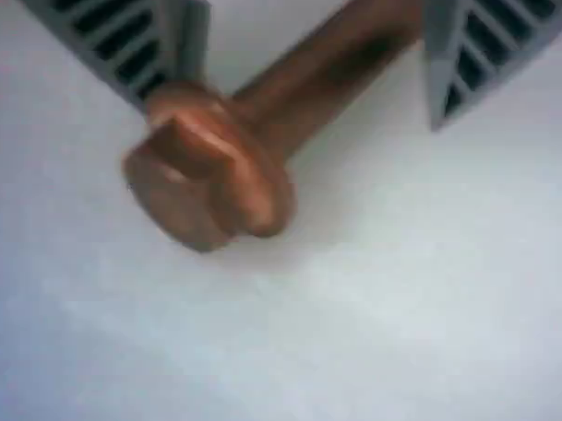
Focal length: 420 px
The distance between the lens and the spot at pixel (349, 115) is 12.1 centimetres.
From the look of it, the spot at pixel (301, 178) is 13.1 centimetres from the camera.
The straight-line distance between the spot at pixel (349, 115) and the spot at pixel (293, 239) is 4.4 centimetres.
distance from the spot at pixel (360, 139) to the spot at pixel (117, 110) is roughly 7.5 centimetres
The range from the camera to the spot at pixel (117, 110) is 13.0 centimetres.
The distance between the lens and the spot at pixel (126, 117) is 13.1 centimetres.
The distance between the lens and the spot at pixel (293, 239) is 14.0 centimetres.
